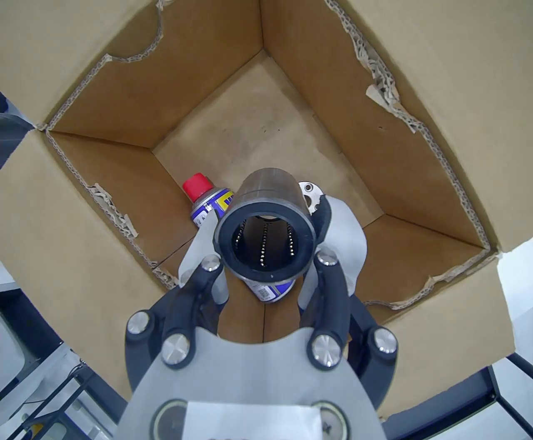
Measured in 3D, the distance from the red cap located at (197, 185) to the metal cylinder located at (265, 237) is 16.1cm.
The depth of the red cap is 25.7cm.
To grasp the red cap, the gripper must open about 3.3cm.
